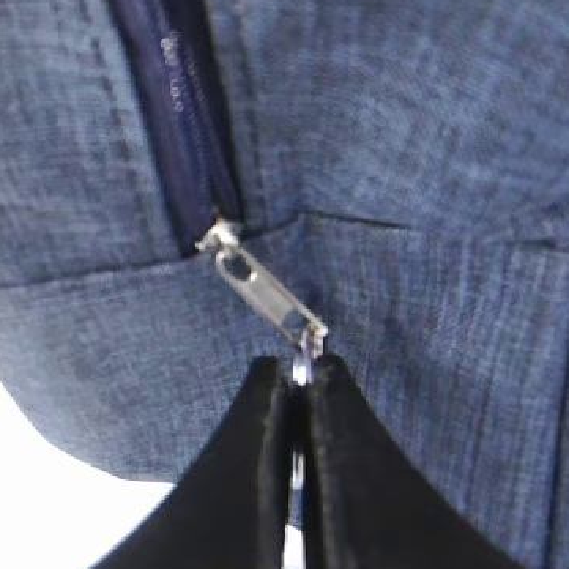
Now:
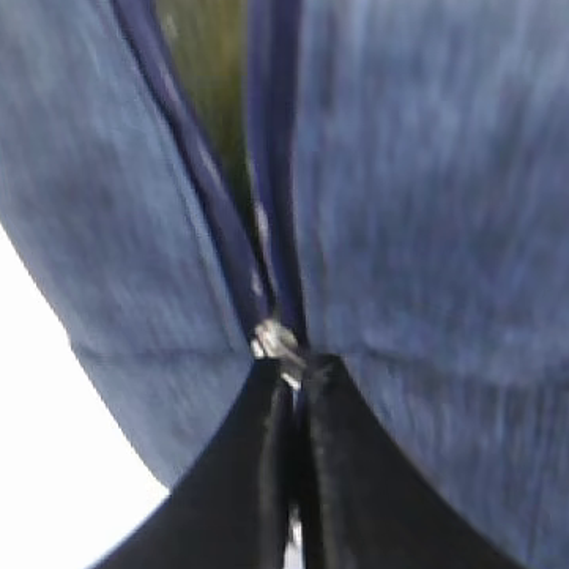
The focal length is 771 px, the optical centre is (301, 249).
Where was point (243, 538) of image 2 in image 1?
on the gripper
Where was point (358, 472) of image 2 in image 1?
on the gripper
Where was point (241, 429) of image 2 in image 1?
on the gripper
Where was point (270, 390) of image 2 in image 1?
on the gripper
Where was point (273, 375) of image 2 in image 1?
on the gripper
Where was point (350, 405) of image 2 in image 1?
on the gripper
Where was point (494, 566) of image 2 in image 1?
on the gripper
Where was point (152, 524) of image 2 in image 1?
on the gripper
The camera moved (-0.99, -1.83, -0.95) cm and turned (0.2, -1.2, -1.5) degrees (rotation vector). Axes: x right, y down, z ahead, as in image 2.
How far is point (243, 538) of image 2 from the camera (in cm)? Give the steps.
Same point in image 1: it moves with the camera, so can't triangulate
Estimated depth ≈ 7.2 cm
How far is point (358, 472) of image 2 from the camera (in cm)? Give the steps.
Same point in image 1: it moves with the camera, so can't triangulate
Estimated depth ≈ 8.5 cm
